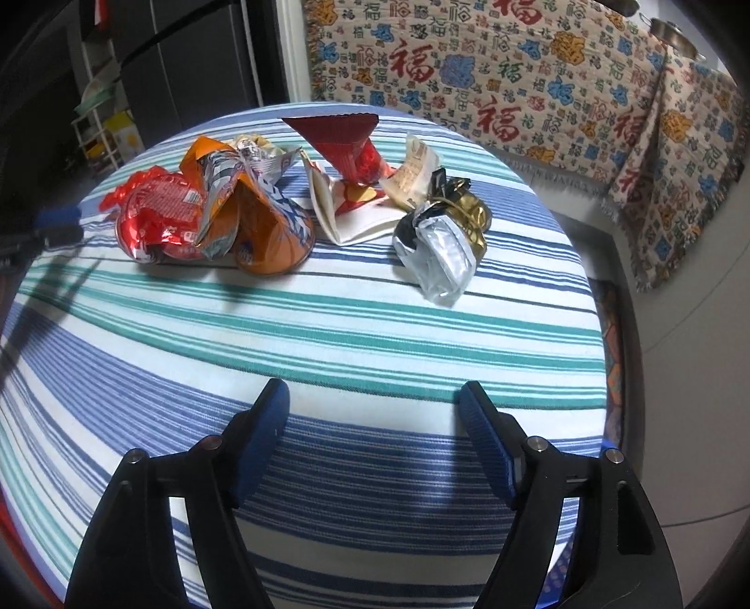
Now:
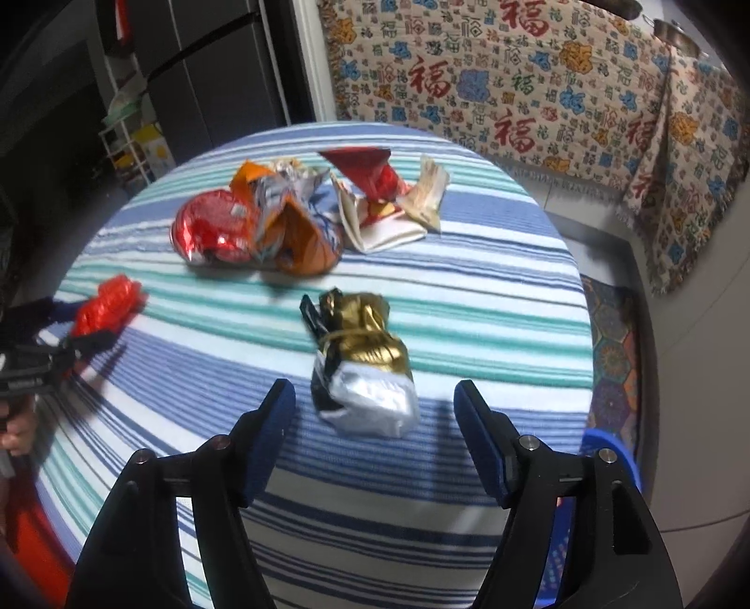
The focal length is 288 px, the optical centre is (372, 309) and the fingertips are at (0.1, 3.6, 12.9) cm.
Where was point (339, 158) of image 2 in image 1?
[312, 129]
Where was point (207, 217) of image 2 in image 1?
[155, 206]
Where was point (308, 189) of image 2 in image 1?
[274, 171]
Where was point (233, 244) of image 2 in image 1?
[180, 238]
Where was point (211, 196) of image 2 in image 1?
[162, 180]
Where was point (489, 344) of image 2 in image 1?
[492, 359]
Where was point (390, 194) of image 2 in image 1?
[372, 176]
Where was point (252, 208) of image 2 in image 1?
[202, 192]
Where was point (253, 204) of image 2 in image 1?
[203, 187]
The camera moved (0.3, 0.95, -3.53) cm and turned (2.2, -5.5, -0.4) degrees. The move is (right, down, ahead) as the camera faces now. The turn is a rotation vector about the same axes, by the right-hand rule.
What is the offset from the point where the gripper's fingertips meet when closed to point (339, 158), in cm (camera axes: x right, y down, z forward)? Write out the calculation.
Same point in image 1: (312, 129)
Lens distortion: too large to triangulate
Estimated depth ≈ 15.4 cm
Right of the camera ≈ -1.9 cm
Down from the camera ≈ -9.0 cm
From the fingertips = (right, down, depth) − fingertips = (-1.9, -9.0, 15.4) − (0.1, 3.6, 12.9) = (-2.0, -12.6, 2.5) cm
Between the fingers? no
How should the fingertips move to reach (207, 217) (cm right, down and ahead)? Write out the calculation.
Same point in image 1: (155, 206)
Lens distortion: too large to triangulate
Estimated depth ≈ 17.7 cm
Right of the camera ≈ -11.9 cm
Down from the camera ≈ -6.7 cm
From the fingertips = (right, down, depth) − fingertips = (-11.9, -6.7, 17.7) − (0.1, 3.6, 12.9) = (-12.0, -10.3, 4.8) cm
Between the fingers? no
